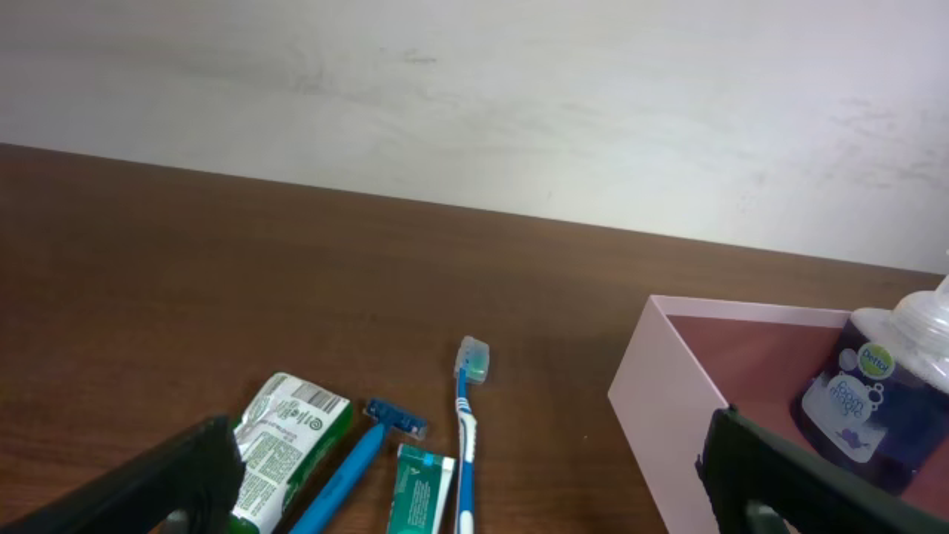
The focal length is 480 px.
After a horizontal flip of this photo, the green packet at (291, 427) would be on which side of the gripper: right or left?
Right.
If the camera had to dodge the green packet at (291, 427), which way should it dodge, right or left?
Right.
